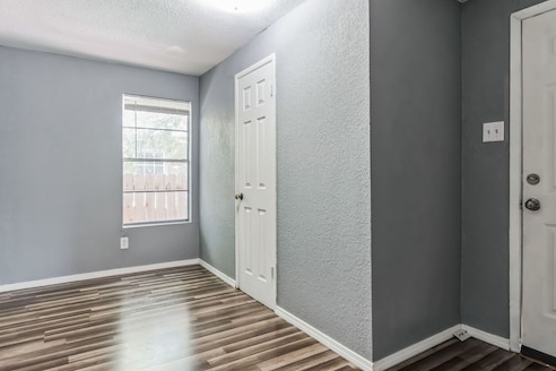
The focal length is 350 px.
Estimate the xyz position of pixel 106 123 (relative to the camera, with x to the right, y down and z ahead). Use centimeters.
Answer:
(-191, -68, 388)

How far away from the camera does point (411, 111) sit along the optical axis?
2.19 meters

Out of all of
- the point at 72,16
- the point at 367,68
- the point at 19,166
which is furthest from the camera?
the point at 19,166

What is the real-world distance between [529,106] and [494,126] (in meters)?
0.21

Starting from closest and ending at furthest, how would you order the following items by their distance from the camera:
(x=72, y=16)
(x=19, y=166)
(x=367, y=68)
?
1. (x=367, y=68)
2. (x=72, y=16)
3. (x=19, y=166)

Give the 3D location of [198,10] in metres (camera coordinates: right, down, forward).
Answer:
(-0.61, -1.33, 2.67)

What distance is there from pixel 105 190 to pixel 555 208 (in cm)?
402

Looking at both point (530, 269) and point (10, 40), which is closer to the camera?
point (530, 269)

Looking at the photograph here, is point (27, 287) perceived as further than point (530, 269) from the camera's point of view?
Yes

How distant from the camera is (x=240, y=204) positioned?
11.3 feet

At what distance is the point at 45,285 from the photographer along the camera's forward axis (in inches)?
140

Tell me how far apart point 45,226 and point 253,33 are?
285cm

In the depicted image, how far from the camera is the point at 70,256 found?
3.70 meters

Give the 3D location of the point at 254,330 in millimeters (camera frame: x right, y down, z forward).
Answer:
(-170, 1068, 2515)

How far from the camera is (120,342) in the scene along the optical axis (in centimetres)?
233

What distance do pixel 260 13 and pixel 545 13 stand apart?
1.85 m

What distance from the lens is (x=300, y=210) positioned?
101 inches

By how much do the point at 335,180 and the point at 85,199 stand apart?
9.56 feet

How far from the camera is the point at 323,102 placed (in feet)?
7.68

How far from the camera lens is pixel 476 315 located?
2.38 metres

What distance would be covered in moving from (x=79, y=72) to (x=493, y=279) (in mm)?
4254

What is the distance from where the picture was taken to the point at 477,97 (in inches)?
93.5
